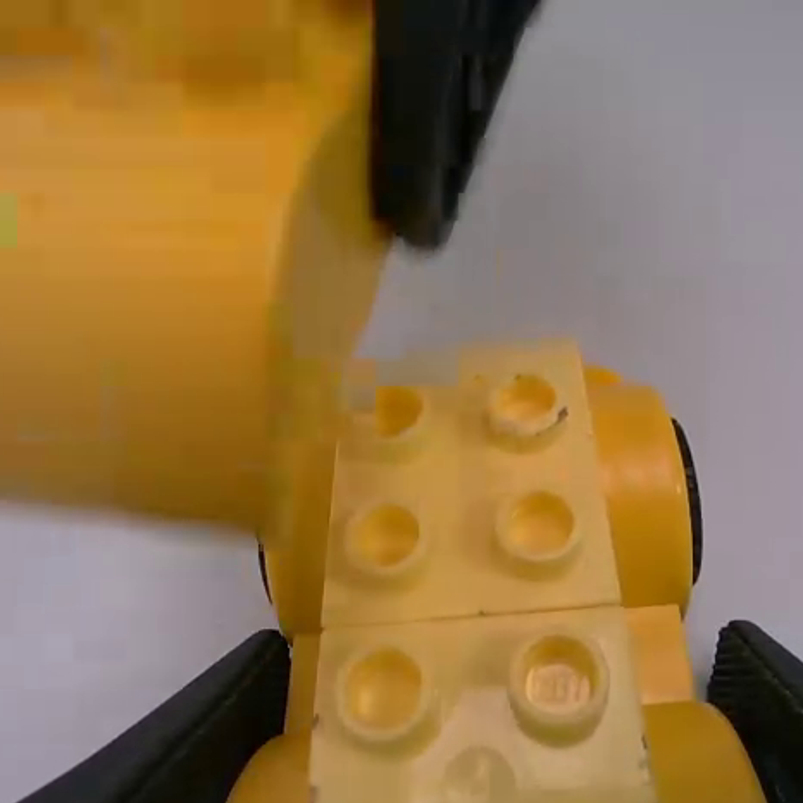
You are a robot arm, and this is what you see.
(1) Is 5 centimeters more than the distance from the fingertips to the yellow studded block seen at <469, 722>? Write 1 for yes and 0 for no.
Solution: 1
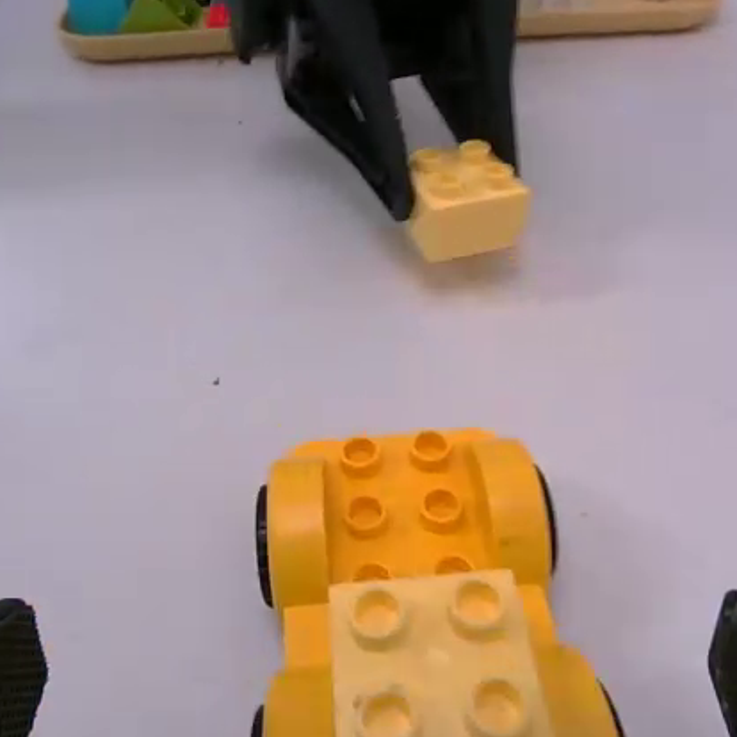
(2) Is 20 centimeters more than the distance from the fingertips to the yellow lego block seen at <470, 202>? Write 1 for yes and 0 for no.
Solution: 1
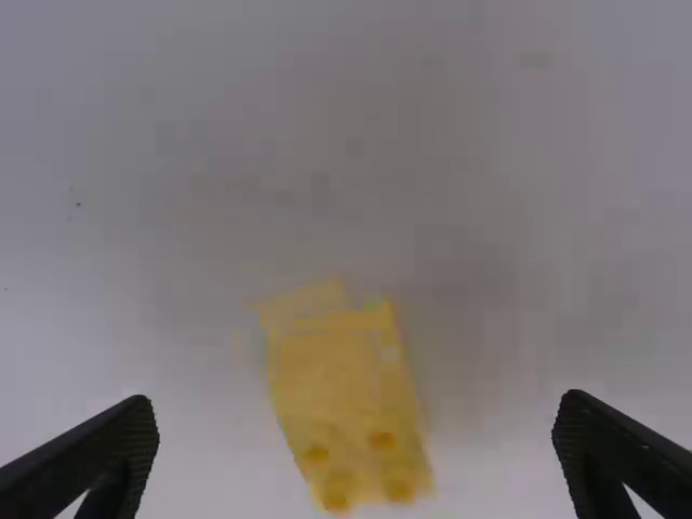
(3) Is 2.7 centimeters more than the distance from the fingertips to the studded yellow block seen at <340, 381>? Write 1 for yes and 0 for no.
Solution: 1
